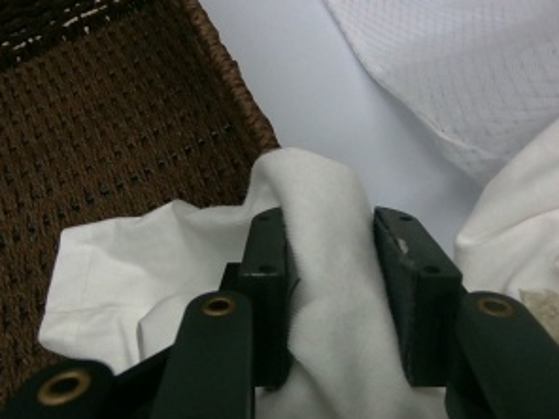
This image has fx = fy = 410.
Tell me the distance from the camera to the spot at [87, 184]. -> About 28.1 cm
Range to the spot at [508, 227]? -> About 21.0 cm
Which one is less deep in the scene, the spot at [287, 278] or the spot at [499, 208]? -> The spot at [287, 278]
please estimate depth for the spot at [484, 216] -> About 21.1 cm
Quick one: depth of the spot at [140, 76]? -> About 31.9 cm
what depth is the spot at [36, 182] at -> About 29.2 cm
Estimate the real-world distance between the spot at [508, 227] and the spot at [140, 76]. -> About 27.5 cm
